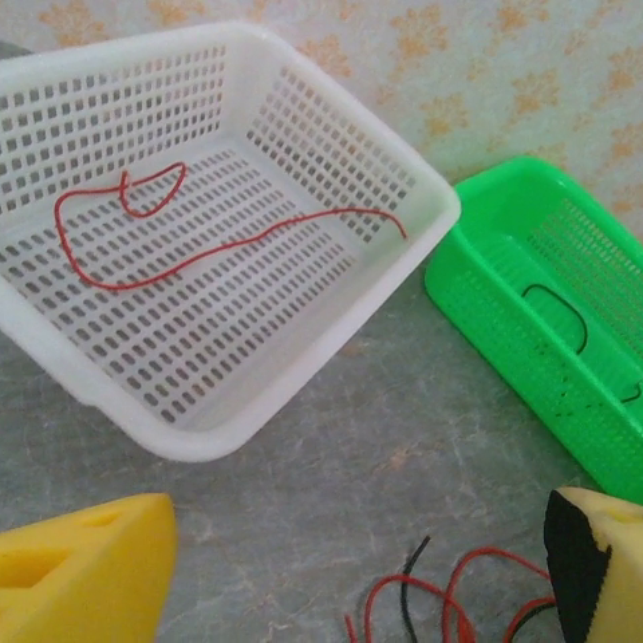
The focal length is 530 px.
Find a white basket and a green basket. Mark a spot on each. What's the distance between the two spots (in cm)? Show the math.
White basket: pixel (331, 148), depth ≈ 49.1 cm
Green basket: pixel (505, 322), depth ≈ 46.7 cm
Gap in the image plane ≈ 22.5 cm
Depth gap = 49.1 − 46.7 = 2.4 cm
Distance = √(gap in the image plane² + depth gap²) = √(22.5² + 2.4²) = 22.6 cm
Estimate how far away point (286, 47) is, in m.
0.472
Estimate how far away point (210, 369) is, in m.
0.377
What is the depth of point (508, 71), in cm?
52.4
